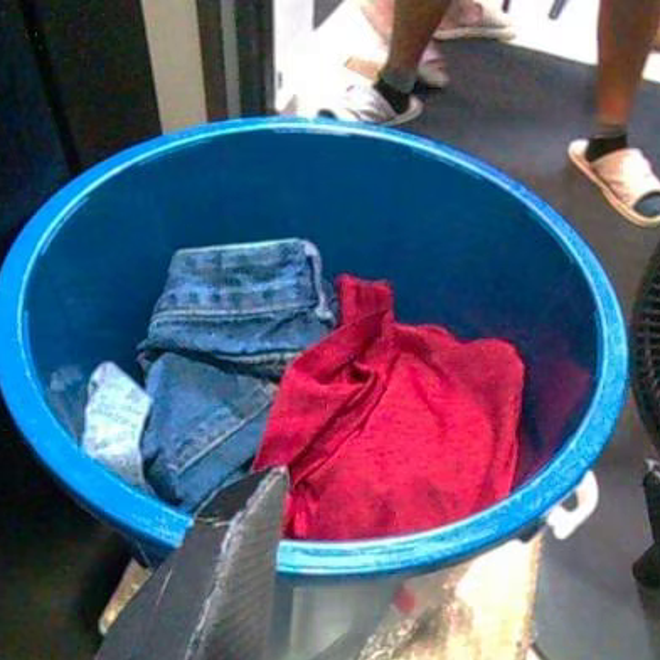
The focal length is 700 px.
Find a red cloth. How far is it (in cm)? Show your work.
Pixel: (394, 420)
Edges: (279, 391), (515, 465)
Apparent size = √((515 - 279)² + (465 - 391)²) = 247 px
True size ≈ 15.6 cm
Depth = focal length × true size / apparent size = 700 × 15.6 / 247 = 44.2 cm
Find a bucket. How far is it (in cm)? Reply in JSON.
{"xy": [443, 211], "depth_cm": 46.5}
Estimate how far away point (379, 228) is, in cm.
49.0
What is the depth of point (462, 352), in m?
0.48
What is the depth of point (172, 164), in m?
0.42
